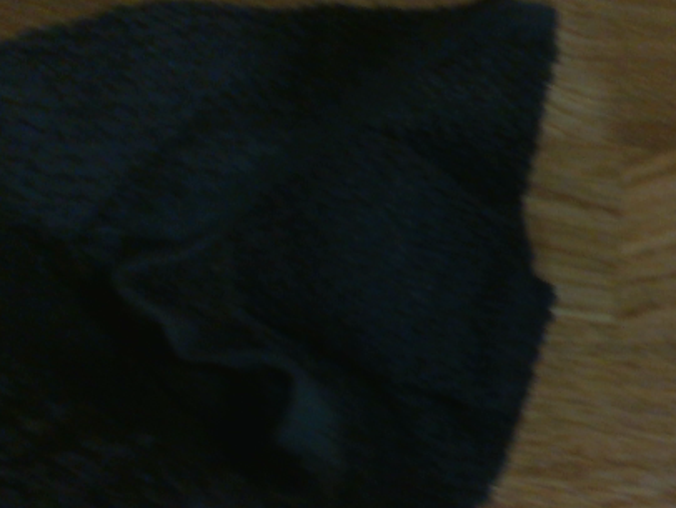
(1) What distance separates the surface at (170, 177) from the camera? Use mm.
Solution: 233
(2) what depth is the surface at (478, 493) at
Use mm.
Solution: 246
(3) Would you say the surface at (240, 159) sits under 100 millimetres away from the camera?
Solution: nope
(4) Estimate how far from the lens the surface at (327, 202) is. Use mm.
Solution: 249
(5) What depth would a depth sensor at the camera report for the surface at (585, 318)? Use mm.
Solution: 257
